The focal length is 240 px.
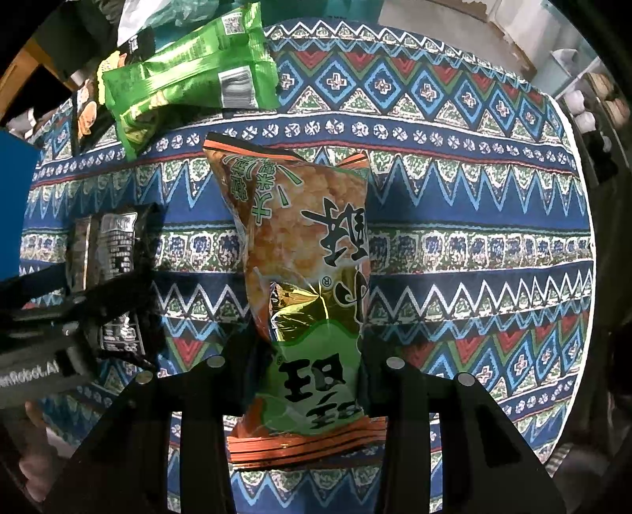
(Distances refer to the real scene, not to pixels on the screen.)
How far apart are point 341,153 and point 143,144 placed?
0.143m

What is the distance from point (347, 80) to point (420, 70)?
62 mm

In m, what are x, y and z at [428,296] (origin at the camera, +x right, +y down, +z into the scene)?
(0.073, 0.024, 0.131)

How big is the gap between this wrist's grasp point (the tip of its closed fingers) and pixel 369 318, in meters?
0.035

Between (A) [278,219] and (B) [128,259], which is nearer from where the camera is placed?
(A) [278,219]

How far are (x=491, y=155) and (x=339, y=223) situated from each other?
14.9 centimetres

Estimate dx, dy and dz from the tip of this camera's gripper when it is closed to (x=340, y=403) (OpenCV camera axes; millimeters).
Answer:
(12, 19, -49)

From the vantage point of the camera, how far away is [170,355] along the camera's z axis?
0.434 ft

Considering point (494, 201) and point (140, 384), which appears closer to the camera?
point (140, 384)

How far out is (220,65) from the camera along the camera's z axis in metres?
0.103

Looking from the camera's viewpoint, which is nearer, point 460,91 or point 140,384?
point 140,384

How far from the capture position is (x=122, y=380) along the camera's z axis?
127mm

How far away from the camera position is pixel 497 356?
117mm

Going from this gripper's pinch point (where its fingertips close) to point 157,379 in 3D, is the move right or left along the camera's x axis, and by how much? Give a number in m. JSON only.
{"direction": "left", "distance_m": 0.052}

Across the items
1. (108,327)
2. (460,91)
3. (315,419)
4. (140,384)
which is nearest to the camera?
(140,384)

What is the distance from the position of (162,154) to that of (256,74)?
3.45 inches

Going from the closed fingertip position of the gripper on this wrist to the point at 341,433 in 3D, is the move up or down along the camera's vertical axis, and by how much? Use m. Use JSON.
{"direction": "down", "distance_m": 0.040}

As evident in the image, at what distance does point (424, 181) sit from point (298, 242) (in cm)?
10.7

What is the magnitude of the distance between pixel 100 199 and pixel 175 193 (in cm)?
8.1

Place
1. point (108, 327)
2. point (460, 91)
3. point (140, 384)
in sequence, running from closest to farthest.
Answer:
point (140, 384) → point (108, 327) → point (460, 91)

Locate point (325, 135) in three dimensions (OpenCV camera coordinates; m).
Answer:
(0.012, -0.076, 0.141)

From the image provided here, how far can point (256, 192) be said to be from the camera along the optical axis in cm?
8.2

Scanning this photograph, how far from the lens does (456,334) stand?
12.5 centimetres

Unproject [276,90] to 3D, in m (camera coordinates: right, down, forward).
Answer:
(-0.020, -0.116, 0.142)

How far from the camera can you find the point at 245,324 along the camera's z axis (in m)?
0.136

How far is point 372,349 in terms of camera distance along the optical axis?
0.086 m

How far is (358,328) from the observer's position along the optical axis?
0.264 ft
